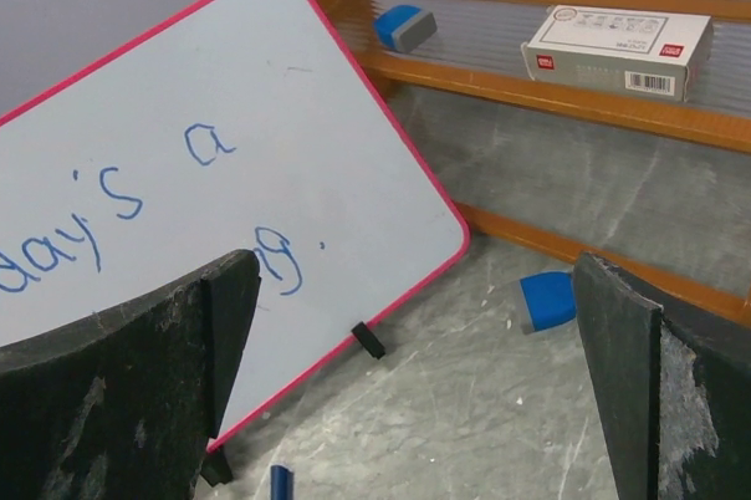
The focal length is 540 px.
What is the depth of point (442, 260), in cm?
48.6
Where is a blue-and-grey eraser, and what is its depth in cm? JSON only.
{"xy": [405, 26], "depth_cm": 48.7}
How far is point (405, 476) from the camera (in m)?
0.405
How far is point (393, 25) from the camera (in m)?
0.495
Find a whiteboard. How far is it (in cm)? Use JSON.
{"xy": [215, 144], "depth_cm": 43.3}
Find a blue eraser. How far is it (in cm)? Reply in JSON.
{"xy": [548, 307], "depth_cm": 43.9}
